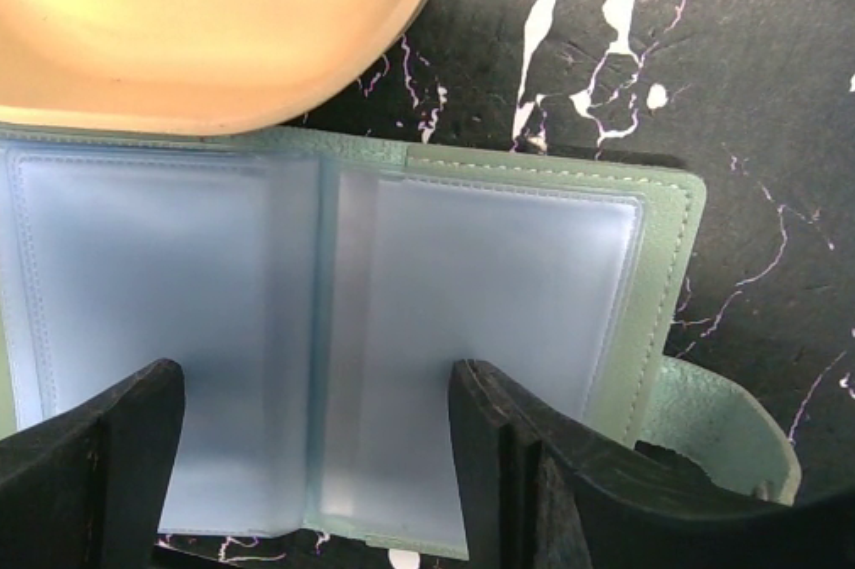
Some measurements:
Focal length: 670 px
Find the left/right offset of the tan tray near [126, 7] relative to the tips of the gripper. Left by 35 millimetres.
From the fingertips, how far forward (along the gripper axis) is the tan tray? 45 millimetres.
